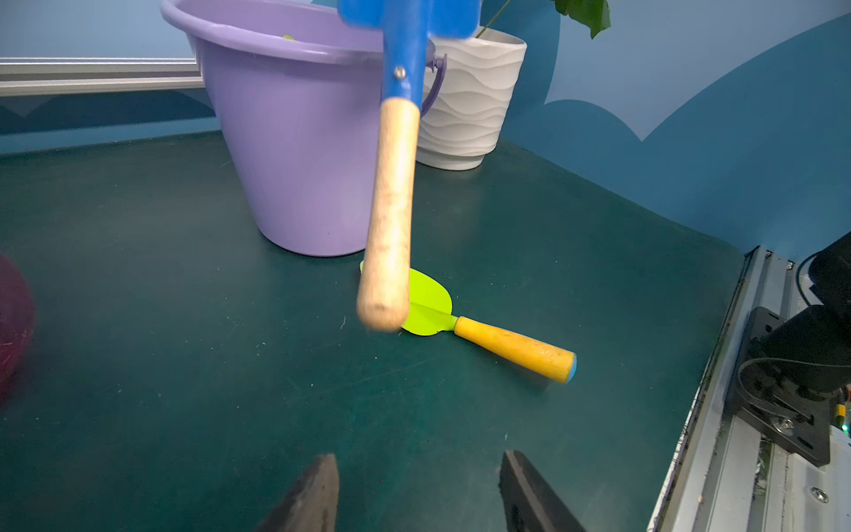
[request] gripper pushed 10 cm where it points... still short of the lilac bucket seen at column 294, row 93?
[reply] yes
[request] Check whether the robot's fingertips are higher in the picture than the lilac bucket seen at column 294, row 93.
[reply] no
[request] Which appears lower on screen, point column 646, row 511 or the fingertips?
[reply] point column 646, row 511
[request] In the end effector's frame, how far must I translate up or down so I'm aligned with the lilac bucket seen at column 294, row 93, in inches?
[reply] up: 4.1 in
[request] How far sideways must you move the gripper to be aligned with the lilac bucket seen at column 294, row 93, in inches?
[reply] left: 3.4 in
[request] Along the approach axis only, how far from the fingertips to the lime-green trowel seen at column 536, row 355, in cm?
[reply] about 12.5 cm
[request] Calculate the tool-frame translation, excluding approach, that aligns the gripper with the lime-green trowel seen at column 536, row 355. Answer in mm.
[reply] right: 92 mm, down: 67 mm
